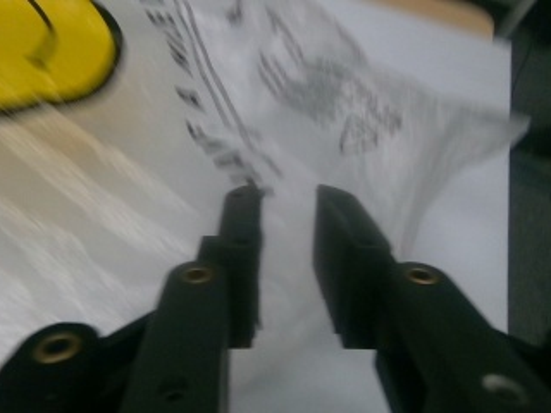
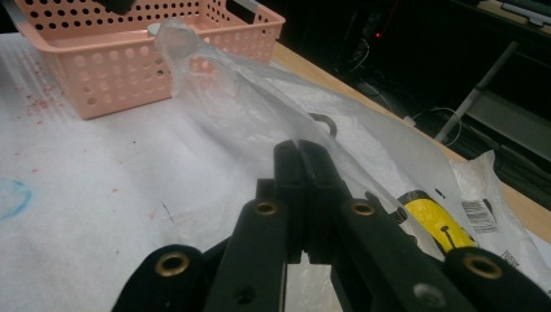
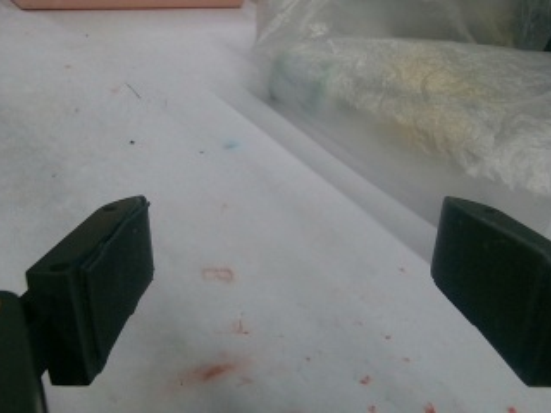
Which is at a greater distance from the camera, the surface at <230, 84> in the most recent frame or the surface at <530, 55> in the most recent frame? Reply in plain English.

The surface at <230, 84> in the most recent frame is further away.

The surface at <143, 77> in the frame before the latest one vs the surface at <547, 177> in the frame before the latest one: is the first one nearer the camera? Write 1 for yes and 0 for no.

1

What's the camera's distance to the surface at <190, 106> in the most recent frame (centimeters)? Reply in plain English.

About 27.0 centimeters from the camera.

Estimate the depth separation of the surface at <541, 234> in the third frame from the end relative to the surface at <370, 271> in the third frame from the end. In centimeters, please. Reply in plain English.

The surface at <541, 234> in the third frame from the end is farther by 105.1 centimeters.

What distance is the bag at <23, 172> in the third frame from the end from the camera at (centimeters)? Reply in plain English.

It's 17.6 centimeters away.

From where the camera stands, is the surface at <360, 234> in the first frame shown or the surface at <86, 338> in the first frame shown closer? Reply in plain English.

The surface at <86, 338> in the first frame shown is in front.

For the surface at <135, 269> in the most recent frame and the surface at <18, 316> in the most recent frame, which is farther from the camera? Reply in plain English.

The surface at <135, 269> in the most recent frame.

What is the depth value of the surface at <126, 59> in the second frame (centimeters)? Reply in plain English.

About 28.1 centimeters.

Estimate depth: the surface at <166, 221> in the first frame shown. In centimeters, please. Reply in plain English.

Looks like 17.5 centimeters.

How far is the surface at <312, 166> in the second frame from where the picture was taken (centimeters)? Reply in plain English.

The surface at <312, 166> in the second frame sits about 9.0 centimeters away.

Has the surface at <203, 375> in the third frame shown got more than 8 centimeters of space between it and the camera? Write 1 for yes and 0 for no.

1

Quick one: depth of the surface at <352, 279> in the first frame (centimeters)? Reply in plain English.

It's roughly 7.7 centimeters from the lens.

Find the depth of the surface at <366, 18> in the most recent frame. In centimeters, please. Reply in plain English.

Around 29.9 centimeters.

